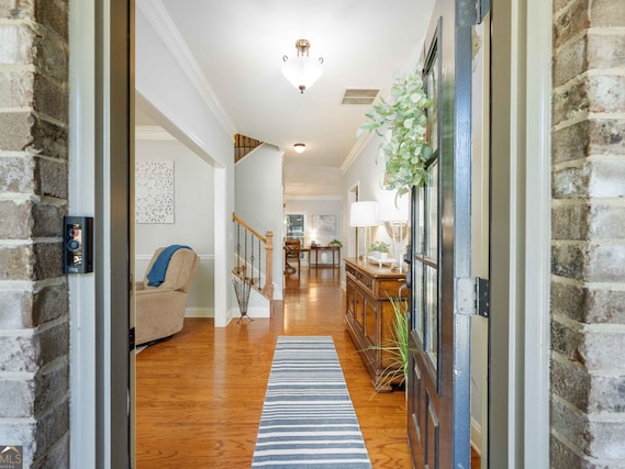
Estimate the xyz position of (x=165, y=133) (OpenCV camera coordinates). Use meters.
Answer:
(-2.10, -1.44, 4.61)

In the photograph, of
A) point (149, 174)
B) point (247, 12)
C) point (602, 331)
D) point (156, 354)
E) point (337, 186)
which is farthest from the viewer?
point (337, 186)

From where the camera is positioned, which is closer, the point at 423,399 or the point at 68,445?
the point at 68,445

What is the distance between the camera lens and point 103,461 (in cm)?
73

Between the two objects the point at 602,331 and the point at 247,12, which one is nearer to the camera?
the point at 602,331

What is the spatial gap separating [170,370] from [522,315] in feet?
9.53

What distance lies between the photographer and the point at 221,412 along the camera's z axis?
86.2 inches

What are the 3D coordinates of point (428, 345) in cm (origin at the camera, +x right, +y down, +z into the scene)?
(44, 42, 126)

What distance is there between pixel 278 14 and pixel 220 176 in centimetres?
240

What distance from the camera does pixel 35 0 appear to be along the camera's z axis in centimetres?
61

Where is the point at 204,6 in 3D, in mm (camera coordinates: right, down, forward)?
(-681, -1440, 2043)

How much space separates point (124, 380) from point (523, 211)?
1034 millimetres

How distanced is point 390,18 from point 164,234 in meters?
4.01

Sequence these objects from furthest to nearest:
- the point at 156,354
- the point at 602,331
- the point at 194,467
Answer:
the point at 156,354, the point at 194,467, the point at 602,331

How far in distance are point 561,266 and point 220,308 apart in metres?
4.02

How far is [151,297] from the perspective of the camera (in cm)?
350

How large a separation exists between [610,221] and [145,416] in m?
2.55

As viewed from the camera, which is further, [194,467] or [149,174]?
[149,174]

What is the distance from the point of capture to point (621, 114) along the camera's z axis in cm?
59

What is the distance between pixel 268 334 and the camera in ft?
12.8

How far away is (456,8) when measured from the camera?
0.88 m

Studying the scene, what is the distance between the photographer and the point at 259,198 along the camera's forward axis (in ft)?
17.6

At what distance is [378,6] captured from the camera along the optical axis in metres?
2.05
